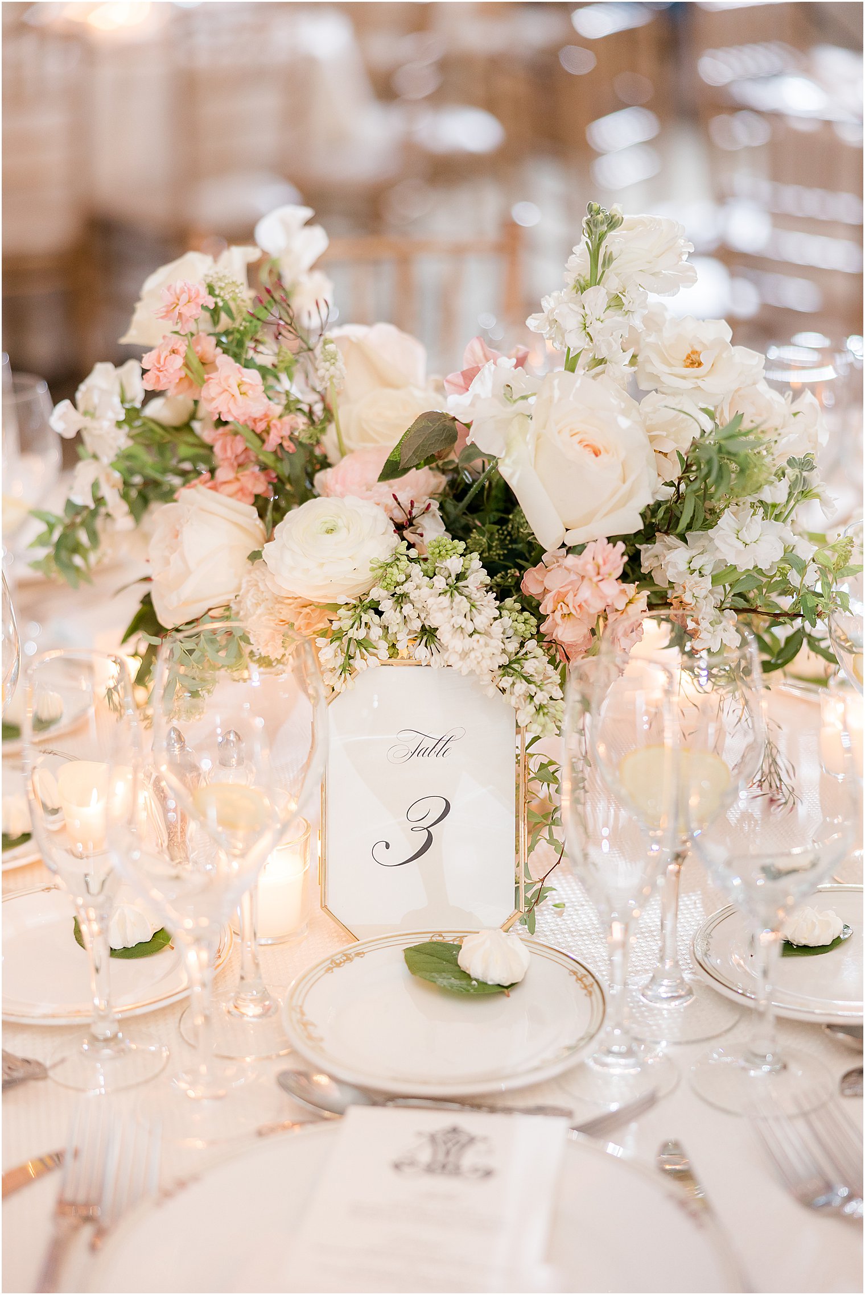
Input: How wide is the silver fork at 127,1171 where the fingers would close on it? Roughly is fine.
Output: I'd put it at 25 mm.
Input: Measure the width of the white table number card at 420,805 from the image. Roughly is fine.
Output: The white table number card at 420,805: about 105 mm.
Input: Which is greater in size, the stemmed water goblet at 218,826 or the glass votive holder at 285,889?
Output: The stemmed water goblet.
Input: Measure how far the silver fork at 127,1171 and the silver spoon at 351,1096 are from each other. Roughly is fine.
Output: approx 105 mm
Input: Planning a pinch grasp on the stemmed water goblet at 218,826: how wide is it? Roughly is fine.
Output: The stemmed water goblet at 218,826: about 80 mm.
Input: Depth estimate for the white table number card at 420,805, please. Roughly is fine.
Output: Its depth is about 948 mm.
